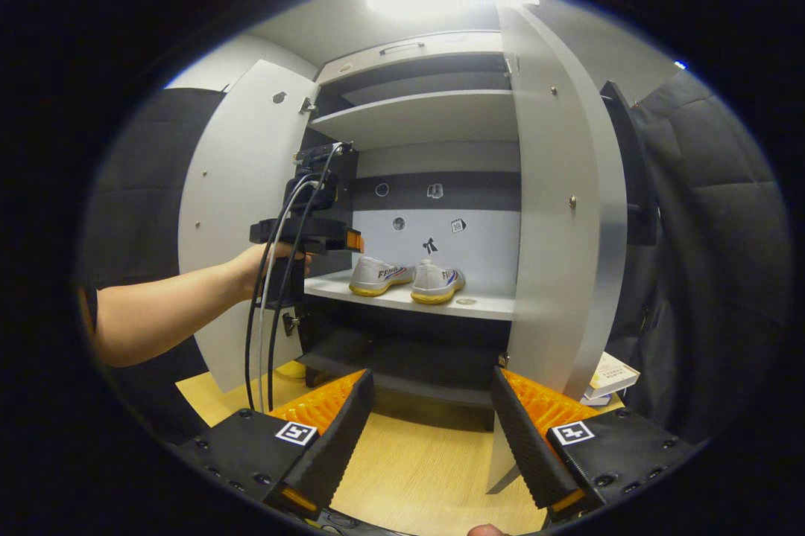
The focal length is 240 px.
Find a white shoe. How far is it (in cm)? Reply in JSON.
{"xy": [437, 281], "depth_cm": 37.3}
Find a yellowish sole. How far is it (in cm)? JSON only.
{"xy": [368, 292], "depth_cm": 42.2}
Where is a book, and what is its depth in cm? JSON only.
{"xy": [613, 377], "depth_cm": 46.0}
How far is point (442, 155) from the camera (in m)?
0.59
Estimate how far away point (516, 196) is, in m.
0.56
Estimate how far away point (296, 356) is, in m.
0.49
